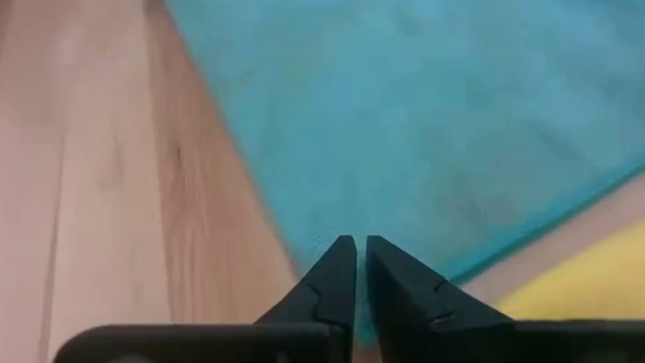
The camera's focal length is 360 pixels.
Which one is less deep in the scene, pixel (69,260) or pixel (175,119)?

pixel (69,260)

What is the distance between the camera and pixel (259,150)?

~15.3 centimeters

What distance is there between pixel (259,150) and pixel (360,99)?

~4.9 centimeters

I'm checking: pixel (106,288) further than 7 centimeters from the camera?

yep

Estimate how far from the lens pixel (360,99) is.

~15.7 centimeters

